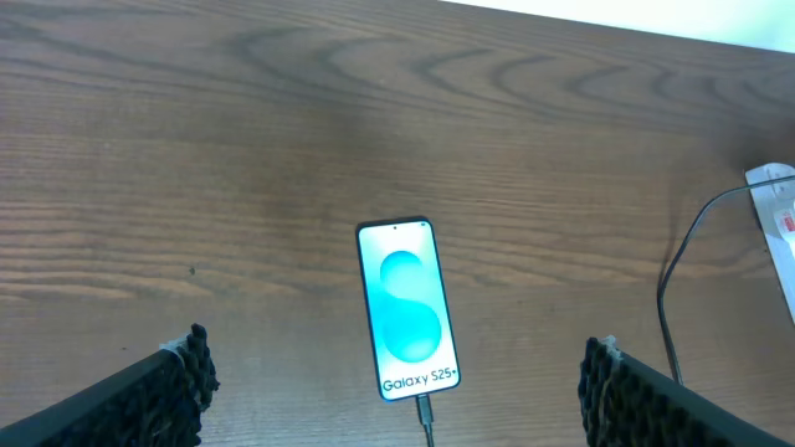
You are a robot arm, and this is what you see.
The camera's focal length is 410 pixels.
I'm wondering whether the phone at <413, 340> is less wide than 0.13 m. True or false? True
